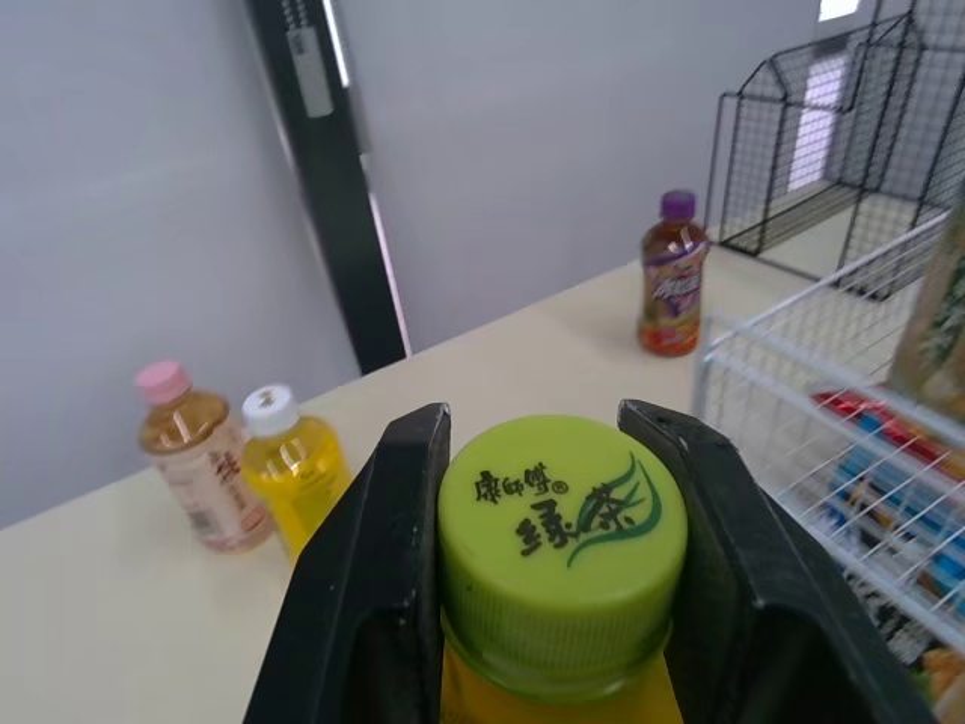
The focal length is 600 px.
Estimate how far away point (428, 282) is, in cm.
81.5
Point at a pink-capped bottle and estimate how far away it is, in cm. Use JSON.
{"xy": [192, 438], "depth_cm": 38.4}
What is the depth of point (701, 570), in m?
0.065
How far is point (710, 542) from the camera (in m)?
0.064
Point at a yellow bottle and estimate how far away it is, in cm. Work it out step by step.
Location: (293, 460)
Endpoints: (252, 488), (337, 439)
Span in the image = sqrt((337 - 252)^2 + (488 - 439)^2) = 98 px
Real span: about 5.6 cm
Distance = focal length * real span / span in the image = 600 * 5.6 / 98 = 34.3 cm
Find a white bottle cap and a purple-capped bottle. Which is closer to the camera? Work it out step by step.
White bottle cap: at (269, 411), depth: about 33.7 cm
Purple-capped bottle: at (674, 245), depth: about 51.6 cm
Depths: 33.7 < 51.6
Answer: white bottle cap
